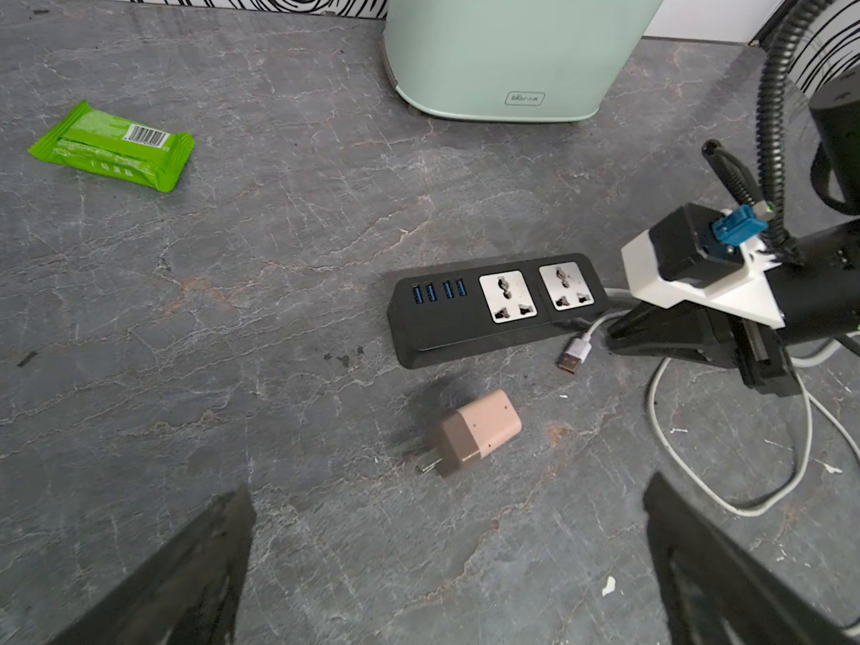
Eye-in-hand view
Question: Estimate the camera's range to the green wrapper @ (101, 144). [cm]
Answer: Roughly 29 centimetres from the viewpoint.

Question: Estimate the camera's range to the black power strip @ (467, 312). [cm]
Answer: Roughly 28 centimetres from the viewpoint.

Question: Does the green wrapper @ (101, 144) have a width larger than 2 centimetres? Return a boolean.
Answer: true

